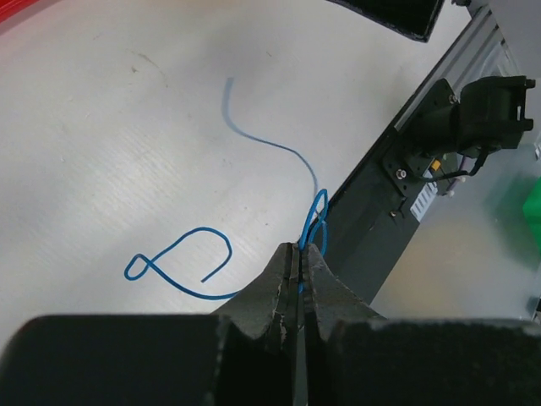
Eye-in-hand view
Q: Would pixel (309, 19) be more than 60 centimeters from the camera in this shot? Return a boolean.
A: false
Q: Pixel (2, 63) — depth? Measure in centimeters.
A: 29.1
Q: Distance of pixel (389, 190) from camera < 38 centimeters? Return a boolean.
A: false
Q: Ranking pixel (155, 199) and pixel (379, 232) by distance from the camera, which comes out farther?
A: pixel (379, 232)
